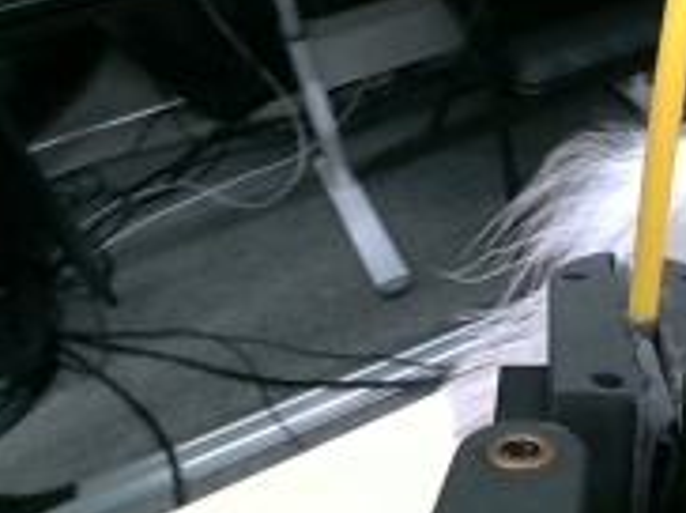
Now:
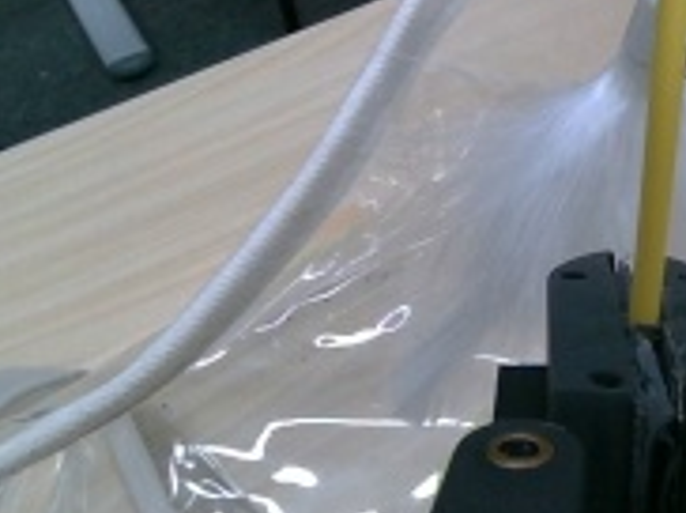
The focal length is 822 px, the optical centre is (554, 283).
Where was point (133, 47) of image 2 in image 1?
[397, 270]
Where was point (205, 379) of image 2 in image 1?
out of view
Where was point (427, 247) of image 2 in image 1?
out of view
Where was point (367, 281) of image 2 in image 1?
hidden
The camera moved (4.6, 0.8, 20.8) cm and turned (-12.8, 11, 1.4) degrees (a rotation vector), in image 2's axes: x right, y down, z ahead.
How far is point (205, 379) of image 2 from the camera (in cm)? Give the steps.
Match in image 1: out of view, so can't triangulate
Depth by eye ≈ 28.4 cm
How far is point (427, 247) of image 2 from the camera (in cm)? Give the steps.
Match in image 1: out of view, so can't triangulate
Depth by eye ≈ 31.7 cm
